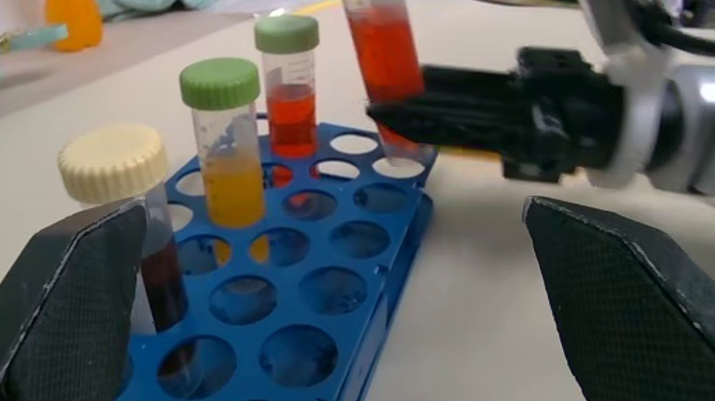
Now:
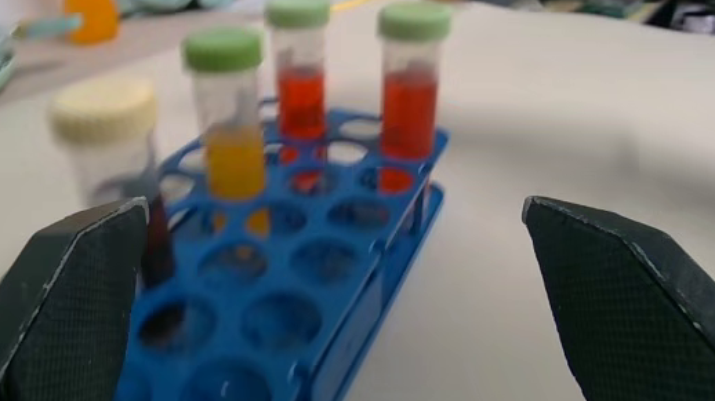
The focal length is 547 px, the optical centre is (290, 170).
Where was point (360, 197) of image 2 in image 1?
[360, 220]
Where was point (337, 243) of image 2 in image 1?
[340, 270]
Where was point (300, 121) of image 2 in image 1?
[291, 138]
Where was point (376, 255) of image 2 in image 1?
[381, 280]
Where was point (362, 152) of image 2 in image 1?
[356, 171]
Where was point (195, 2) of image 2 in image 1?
[178, 2]
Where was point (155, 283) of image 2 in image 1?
[169, 323]
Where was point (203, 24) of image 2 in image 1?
[187, 25]
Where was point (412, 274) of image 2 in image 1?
[411, 291]
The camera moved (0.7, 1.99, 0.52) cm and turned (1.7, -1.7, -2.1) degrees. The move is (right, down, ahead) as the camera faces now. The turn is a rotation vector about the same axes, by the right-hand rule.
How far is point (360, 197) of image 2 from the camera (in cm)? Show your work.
Same point in image 1: (360, 220)
Lens distortion: small
Without the rotation = (360, 220) rotated by (-1.7, 1.7, 2.1) degrees = (375, 240)
Disparity in y = 240 - 197 = 43 px
Pixels from centre = 240 - 170 = 70 px
Depth = (focal length · move down - pixels from centre · move ahead) / disparity = (547 · 1.99 - 70 · 0.52) / 43 = (1088.53 - 36.4) / 43 = 1052.13 / 43 = 24.5 cm
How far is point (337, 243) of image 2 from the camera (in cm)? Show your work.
Same point in image 1: (340, 270)
Lens distortion: small
Without the rotation = (340, 270) rotated by (-1.7, 1.7, 2.1) degrees = (353, 289)
Disparity in y = 289 - 243 = 46 px
Pixels from centre = 289 - 170 = 119 px
Depth = (focal length · move down - pixels from centre · move ahead) / disparity = (547 · 1.99 - 119 · 0.52) / 46 = (1088.53 - 61.88) / 46 = 1026.65 / 46 = 22.3 cm
